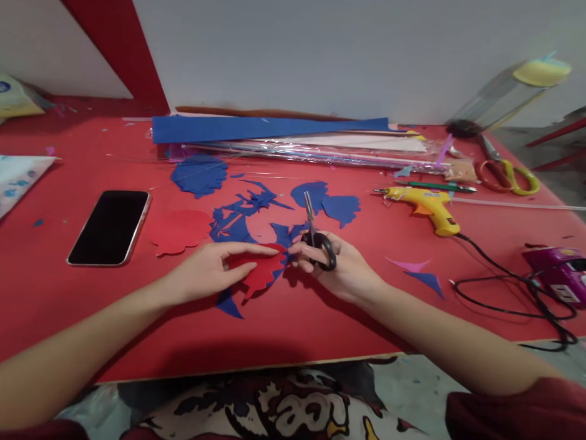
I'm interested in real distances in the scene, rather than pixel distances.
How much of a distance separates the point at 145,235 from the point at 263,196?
195 mm

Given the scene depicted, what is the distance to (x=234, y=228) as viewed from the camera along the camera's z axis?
289 millimetres

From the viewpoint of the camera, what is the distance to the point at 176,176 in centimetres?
31.4

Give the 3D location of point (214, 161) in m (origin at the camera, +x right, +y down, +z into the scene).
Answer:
(-0.144, -0.142, 0.342)

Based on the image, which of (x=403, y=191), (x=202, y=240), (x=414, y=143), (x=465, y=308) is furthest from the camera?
(x=414, y=143)

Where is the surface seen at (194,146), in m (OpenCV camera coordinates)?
(-0.184, -0.180, 0.343)

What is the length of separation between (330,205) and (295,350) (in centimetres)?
26.8

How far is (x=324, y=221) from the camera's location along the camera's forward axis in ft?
1.08

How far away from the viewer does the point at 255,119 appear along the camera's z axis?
0.37m

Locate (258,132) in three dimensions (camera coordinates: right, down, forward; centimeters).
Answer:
(-6.5, -21.2, 35.6)

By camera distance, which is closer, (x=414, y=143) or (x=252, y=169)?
(x=252, y=169)

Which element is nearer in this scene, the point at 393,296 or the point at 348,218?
the point at 393,296

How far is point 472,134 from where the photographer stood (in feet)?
1.76

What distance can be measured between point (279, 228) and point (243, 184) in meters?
0.12

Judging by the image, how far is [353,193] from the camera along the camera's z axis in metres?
0.37

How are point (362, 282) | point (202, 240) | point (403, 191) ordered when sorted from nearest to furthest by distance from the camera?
point (362, 282) → point (202, 240) → point (403, 191)

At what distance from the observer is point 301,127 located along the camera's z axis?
1.291 feet

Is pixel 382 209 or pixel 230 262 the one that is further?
pixel 382 209

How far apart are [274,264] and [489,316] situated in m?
0.30

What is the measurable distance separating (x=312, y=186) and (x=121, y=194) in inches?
12.33

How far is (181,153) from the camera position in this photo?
0.34 m

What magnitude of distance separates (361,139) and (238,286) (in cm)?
41.6

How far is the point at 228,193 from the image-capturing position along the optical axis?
1.046 ft
